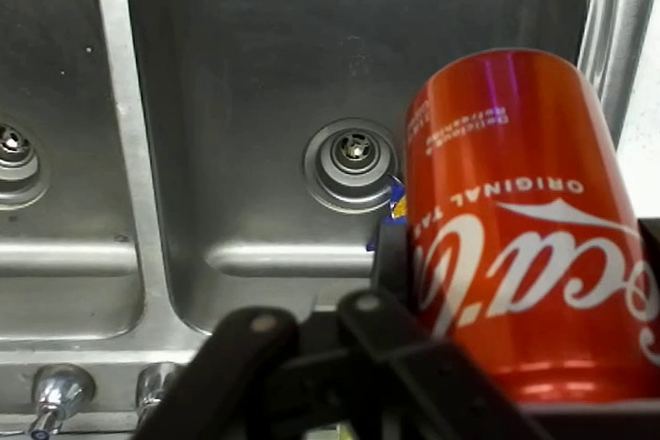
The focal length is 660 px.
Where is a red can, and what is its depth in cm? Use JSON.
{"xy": [536, 291], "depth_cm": 13.0}
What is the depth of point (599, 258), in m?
0.134
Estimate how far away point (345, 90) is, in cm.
68.1
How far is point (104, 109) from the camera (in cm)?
67.1
